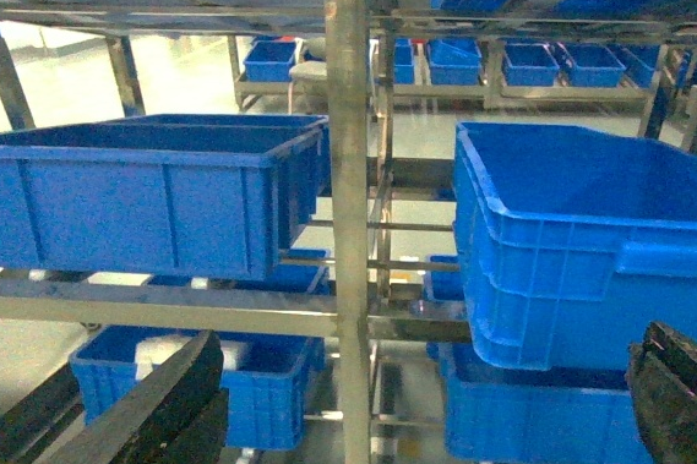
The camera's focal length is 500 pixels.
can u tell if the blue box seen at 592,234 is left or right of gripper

right

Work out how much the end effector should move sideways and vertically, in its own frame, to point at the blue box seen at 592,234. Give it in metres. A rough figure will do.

right 0.17 and down 0.14

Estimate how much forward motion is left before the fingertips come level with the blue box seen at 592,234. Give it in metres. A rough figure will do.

0.29

